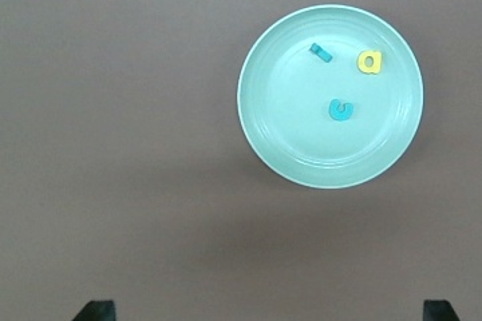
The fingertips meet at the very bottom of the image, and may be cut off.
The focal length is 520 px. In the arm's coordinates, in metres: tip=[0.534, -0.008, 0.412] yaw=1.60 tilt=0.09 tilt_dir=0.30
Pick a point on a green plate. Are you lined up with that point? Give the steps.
Green plate: pixel (289, 83)
Spot straight below the gripper: (285, 106)
Offset right in the image ≈ 0.006 m
Offset up in the image ≈ 0.025 m
Image right, in the arm's axes = (cos(yaw), sin(yaw)) = (cos(1.60), sin(1.60)) = (-0.029, 1.000)
Image up, in the arm's axes = (-sin(yaw), cos(yaw)) = (-1.000, -0.029)
Move = offset right · image right + offset up · image up = 0.006 · (-0.029, 1.000) + 0.025 · (-1.000, -0.029) = (-0.025, 0.005) m
Target = tip + move = (0.534, -0.008) + (-0.025, 0.005) = (0.509, -0.003) m
Distance to move = √((-0.025)² + 0.005²) = 0.025 m
Lined up (within 0.02 m)? 0.025 ≥ 0.02, so no
